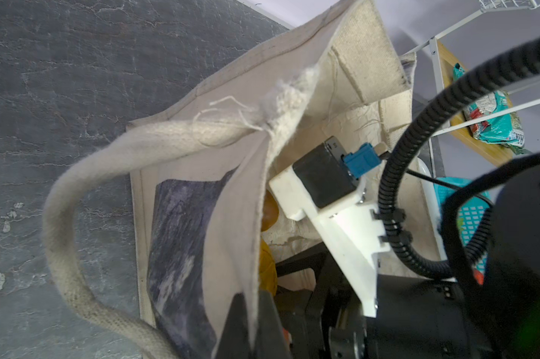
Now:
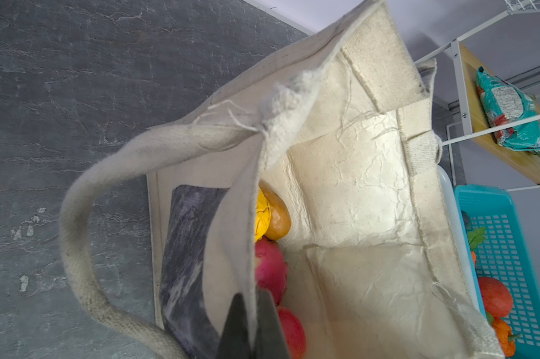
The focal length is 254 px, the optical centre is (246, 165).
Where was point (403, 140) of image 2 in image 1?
[385, 132]
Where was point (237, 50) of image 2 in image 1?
[222, 45]
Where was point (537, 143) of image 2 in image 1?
[509, 136]
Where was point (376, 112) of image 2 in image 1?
[361, 103]
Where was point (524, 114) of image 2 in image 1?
[497, 108]
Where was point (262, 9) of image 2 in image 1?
[247, 5]
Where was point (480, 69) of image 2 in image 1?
[457, 65]
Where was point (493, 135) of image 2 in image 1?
[469, 129]
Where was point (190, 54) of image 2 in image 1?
[174, 47]
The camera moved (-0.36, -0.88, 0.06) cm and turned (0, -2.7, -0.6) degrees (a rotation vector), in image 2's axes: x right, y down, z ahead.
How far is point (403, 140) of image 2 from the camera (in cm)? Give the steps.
Match in image 1: (385, 132)
Lens distortion: small
Corrected for the turn = (385, 132) rotated by (0, 2.7, 0.6) degrees = (401, 133)
Disparity in y = 133 - 140 = -7 px, too small to triangulate
Estimated depth ~ 25.5 cm
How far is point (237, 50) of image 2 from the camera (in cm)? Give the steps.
Match in image 1: (222, 45)
Lens distortion: small, but non-square pixels can throw off triangulation
Estimated depth ~ 45.1 cm
